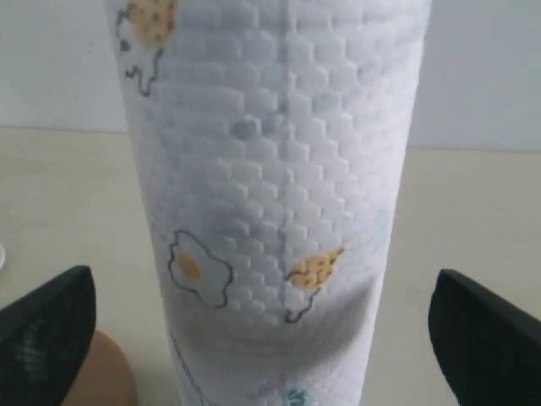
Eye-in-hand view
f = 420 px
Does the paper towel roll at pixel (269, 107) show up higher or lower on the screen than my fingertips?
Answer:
In the picture, the paper towel roll at pixel (269, 107) appears higher than the fingertips.
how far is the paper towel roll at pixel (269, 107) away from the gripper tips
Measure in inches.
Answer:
Something like 2.4 in.
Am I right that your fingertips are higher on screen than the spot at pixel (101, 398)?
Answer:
Yes.
